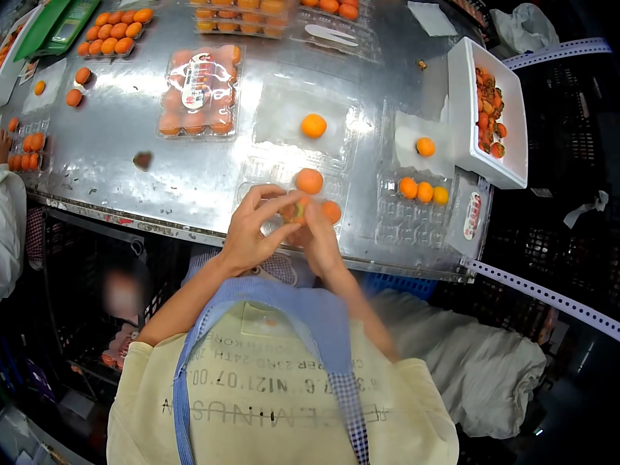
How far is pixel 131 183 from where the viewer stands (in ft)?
1.291

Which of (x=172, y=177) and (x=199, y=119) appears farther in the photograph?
(x=172, y=177)

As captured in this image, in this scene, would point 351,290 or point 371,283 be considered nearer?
point 351,290

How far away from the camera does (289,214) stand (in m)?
0.328

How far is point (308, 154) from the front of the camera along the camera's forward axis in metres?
0.481

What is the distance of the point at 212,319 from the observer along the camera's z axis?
0.209 meters

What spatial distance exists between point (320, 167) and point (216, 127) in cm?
22.7

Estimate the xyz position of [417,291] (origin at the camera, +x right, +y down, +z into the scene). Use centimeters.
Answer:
(70.5, 38.1, 141.2)

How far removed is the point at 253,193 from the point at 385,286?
125.0 centimetres

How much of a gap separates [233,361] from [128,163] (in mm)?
461

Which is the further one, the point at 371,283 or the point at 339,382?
the point at 371,283

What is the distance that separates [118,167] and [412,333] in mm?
1151

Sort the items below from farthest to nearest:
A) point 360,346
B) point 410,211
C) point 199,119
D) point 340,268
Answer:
point 410,211 → point 199,119 → point 340,268 → point 360,346

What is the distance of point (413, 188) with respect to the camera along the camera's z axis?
51.1cm

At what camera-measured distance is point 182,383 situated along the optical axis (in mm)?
165

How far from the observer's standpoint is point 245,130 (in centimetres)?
44.6

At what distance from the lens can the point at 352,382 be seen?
189 mm

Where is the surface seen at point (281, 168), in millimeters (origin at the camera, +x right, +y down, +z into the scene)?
(-57, -130, 474)

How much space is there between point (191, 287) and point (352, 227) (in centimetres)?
35.6

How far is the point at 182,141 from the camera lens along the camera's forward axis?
0.414 metres

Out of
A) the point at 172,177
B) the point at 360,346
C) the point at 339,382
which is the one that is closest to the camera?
the point at 339,382

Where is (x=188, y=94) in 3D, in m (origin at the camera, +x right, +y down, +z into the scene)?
(-0.232, -0.269, 0.362)

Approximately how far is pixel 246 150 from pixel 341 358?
41.0cm
